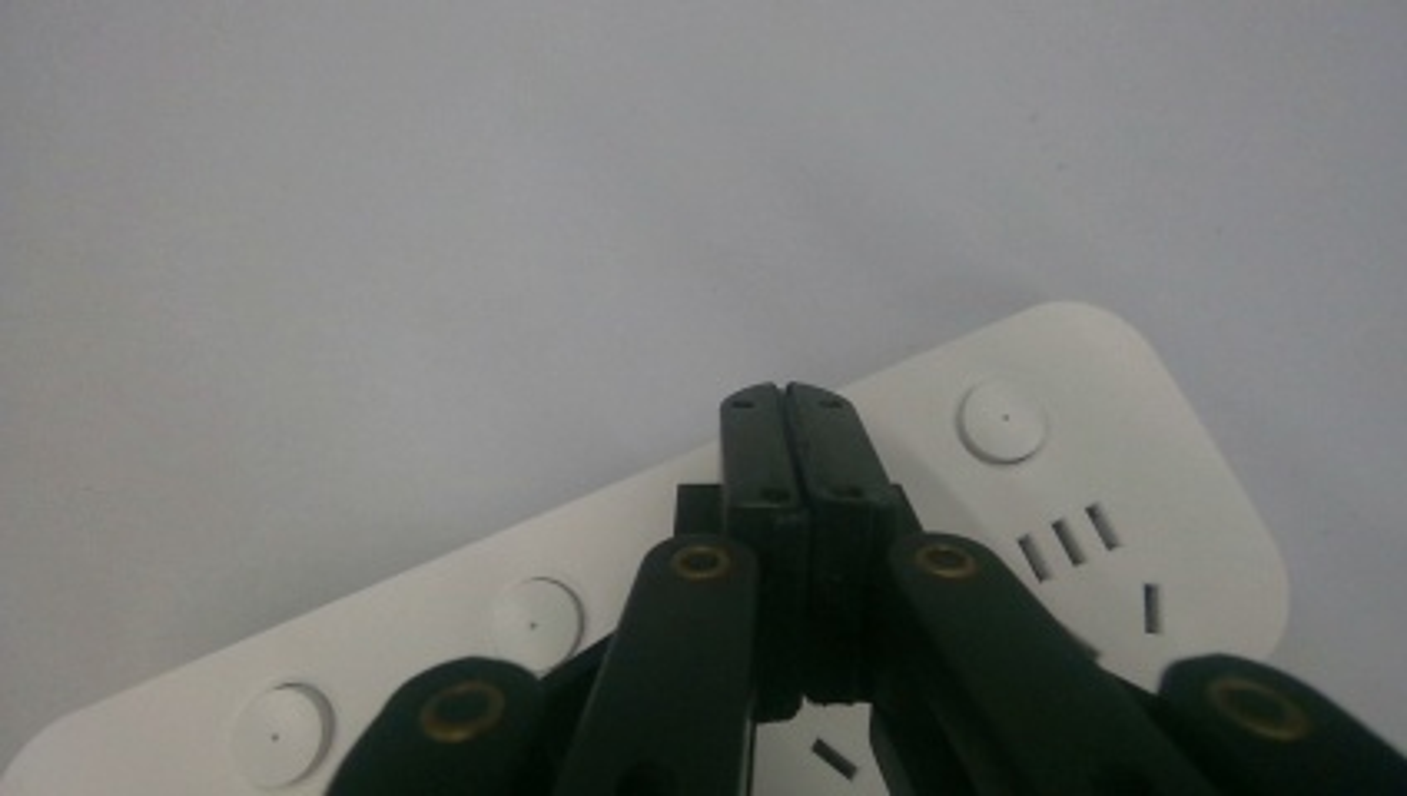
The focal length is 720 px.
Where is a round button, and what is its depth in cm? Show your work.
Pixel: (1000, 416)
Endpoints: (960, 422), (1046, 422)
Apparent size = 1046 - 960 = 86 px
True size ≈ 1.4 cm
Distance = focal length · true size / apparent size = 720 · 1.4 / 86 = 11.7 cm
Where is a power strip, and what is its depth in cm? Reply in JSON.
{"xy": [1043, 439], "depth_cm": 12.0}
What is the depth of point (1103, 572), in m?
0.11
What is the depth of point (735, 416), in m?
0.10
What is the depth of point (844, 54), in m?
0.18
